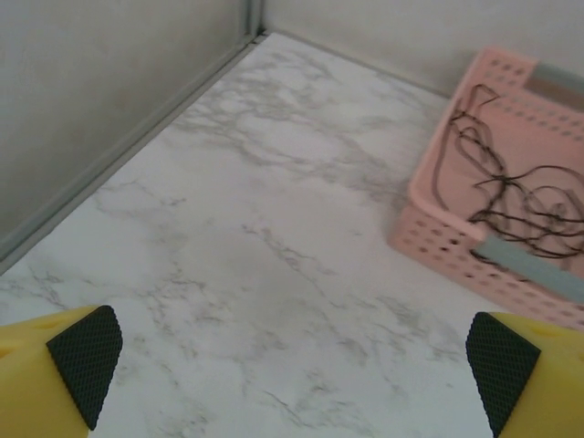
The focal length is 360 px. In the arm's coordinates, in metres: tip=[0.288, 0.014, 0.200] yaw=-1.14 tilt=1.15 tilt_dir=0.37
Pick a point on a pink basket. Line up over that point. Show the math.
Pink basket: pixel (504, 152)
Spot straight below the gripper: (256, 419)
Gap right in the image ≈ 0.280 m
Gap up in the image ≈ 0.295 m
Image right, in the arm's axes = (cos(yaw), sin(yaw)) = (cos(-1.14), sin(-1.14)) = (0.418, -0.909)
Image up, in the arm's axes = (-sin(yaw), cos(yaw)) = (0.909, 0.418)
Move = gap right × image right + gap up × image up = 0.280 × (0.418, -0.909) + 0.295 × (0.909, 0.418) = (0.385, -0.131) m
Target = tip + move = (0.288, 0.014) + (0.385, -0.131) = (0.673, -0.117) m
Distance to move = √(0.385² + (-0.131)²) = 0.407 m
Lined up to begin with (within 0.02 m)? 0.407 ≥ 0.02, so no
